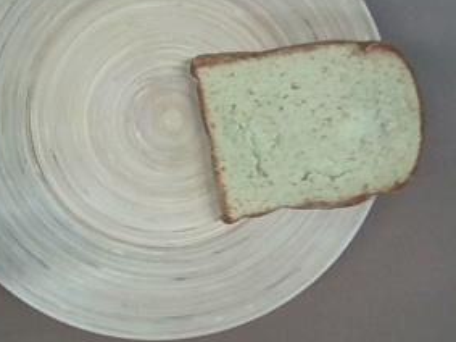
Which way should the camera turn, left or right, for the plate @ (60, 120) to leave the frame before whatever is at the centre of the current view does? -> Right
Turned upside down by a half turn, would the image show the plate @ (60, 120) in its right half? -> Yes
